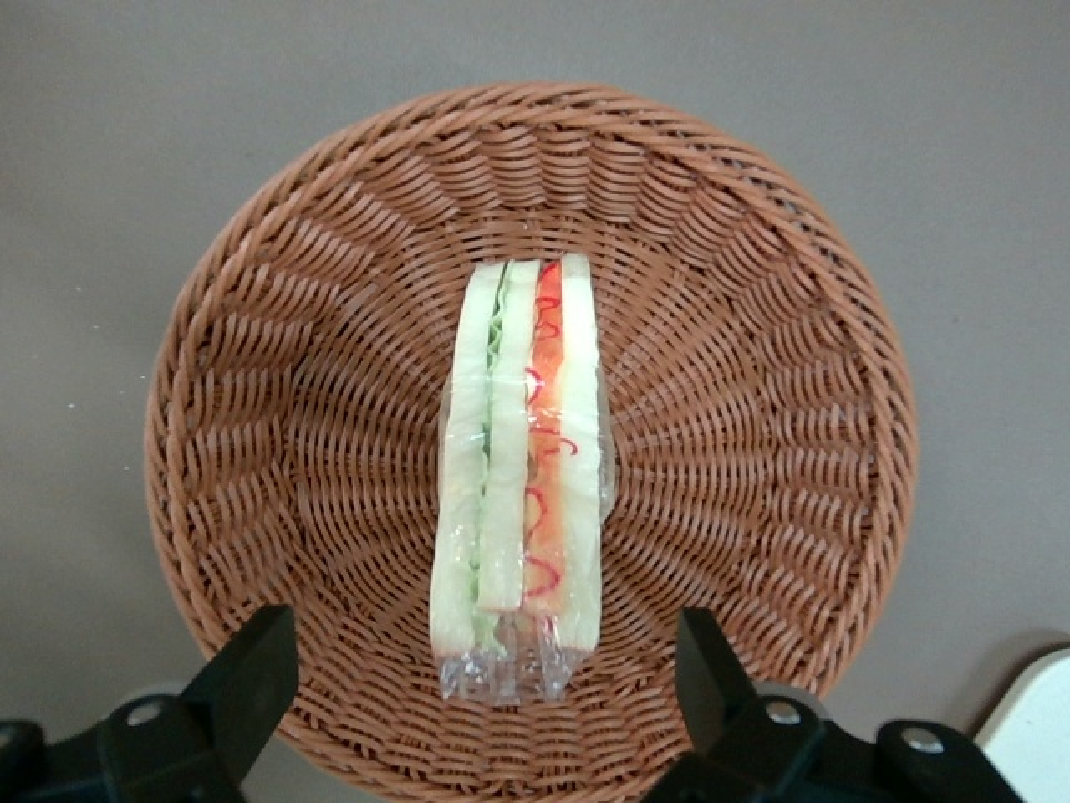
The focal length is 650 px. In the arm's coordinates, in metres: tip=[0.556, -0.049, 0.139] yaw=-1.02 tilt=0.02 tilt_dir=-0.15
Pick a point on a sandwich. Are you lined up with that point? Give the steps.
Sandwich: at (519, 469)
Spot straight below the gripper: (494, 595)
Error right in the picture ≈ 0.007 m
Error up in the picture ≈ 0.030 m
Picture right, in the arm's axes = (cos(yaw), sin(yaw)) = (cos(-1.02), sin(-1.02)) = (0.523, -0.852)
Picture up, in the arm's axes = (-sin(yaw), cos(yaw)) = (0.852, 0.523)
Move = error right * picture right + error up * picture up = 0.007 * (0.523, -0.852) + 0.030 * (0.852, 0.523) = (0.029, 0.010) m
Goal = tip + move = (0.556, -0.049) + (0.029, 0.010) = (0.585, -0.039) m
Length of the move = sqrt(0.029^2 + 0.010^2) = 0.031 m
Lined up (within 0.02 m)? 0.031 >= 0.02, so no
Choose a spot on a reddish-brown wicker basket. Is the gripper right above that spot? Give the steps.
Reddish-brown wicker basket: at (268, 419)
Spot straight below the gripper: (494, 595)
Error right in the picture ≈ -0.101 m
Error up in the picture ≈ 0.033 m
Picture right, in the arm's axes = (cos(yaw), sin(yaw)) = (cos(-1.02), sin(-1.02)) = (0.523, -0.852)
Picture up, in the arm's axes = (-sin(yaw), cos(yaw)) = (0.852, 0.523)
Move = error right * picture right + error up * picture up = -0.101 * (0.523, -0.852) + 0.033 * (0.852, 0.523) = (-0.025, 0.103) m
Goal = tip + move = (0.556, -0.049) + (-0.025, 0.103) = (0.531, 0.054) m
Length of the move = sqrt((-0.025)^2 + 0.103^2) = 0.106 m
Lined up (within 0.02 m)? 0.106 >= 0.02, so no
